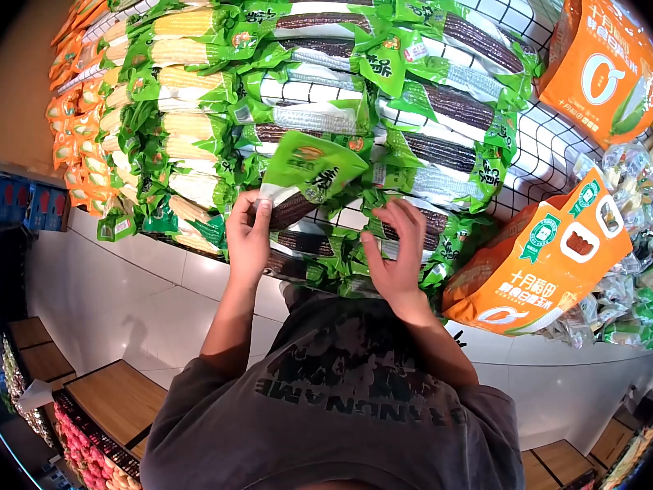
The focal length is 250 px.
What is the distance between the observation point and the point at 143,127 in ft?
1.20

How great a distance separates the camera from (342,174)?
24.8cm

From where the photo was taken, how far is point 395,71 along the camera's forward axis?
0.862 ft

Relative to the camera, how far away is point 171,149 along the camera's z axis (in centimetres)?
41.0

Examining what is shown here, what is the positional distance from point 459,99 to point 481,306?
0.34 metres

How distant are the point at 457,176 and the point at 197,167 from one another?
49.2 cm

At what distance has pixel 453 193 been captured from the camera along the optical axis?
1.229ft

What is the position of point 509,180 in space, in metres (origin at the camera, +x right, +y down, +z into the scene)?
(0.378, -0.133, 0.401)

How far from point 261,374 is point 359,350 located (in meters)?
0.14

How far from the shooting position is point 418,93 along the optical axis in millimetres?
300

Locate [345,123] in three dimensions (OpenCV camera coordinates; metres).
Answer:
(0.029, -0.191, 0.360)

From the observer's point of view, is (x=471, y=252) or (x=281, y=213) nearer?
(x=281, y=213)

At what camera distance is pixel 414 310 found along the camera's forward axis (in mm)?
346

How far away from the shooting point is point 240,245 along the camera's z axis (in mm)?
335

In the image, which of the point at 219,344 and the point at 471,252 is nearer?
the point at 219,344

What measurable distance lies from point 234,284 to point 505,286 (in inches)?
16.21

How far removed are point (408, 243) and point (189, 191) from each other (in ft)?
1.43

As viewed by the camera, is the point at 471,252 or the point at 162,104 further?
the point at 471,252

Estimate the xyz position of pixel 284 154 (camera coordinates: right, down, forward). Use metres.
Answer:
(-0.043, -0.092, 0.241)

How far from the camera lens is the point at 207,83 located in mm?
311

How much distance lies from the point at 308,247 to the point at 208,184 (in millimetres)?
249
